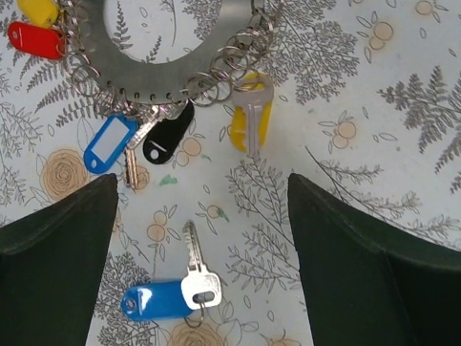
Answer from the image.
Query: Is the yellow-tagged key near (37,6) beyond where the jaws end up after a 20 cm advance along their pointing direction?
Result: No.
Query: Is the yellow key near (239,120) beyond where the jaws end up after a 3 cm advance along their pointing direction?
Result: Yes.
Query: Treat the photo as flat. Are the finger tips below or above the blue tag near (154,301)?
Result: In the photo, the finger tips are above the blue tag near (154,301).
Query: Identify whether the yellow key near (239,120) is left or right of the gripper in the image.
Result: Right, as far as I can tell.
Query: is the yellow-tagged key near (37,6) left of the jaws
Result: Yes.
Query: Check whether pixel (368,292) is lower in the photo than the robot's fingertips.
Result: Yes.
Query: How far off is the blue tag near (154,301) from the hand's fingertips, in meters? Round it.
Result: That's about 0.12 m.
